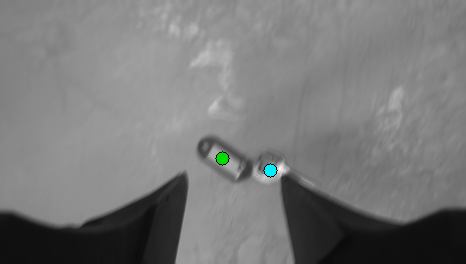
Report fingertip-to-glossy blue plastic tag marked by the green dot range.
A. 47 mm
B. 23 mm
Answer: A
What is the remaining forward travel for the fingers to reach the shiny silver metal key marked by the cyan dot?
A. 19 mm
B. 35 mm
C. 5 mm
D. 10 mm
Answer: B
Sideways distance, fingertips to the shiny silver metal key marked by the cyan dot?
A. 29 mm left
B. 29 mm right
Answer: B
